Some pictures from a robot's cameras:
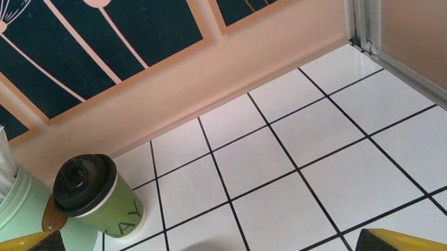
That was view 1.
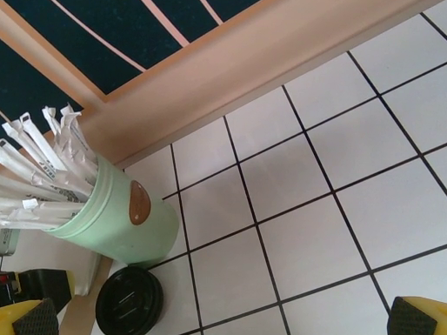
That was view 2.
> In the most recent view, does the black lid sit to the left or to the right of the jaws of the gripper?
left
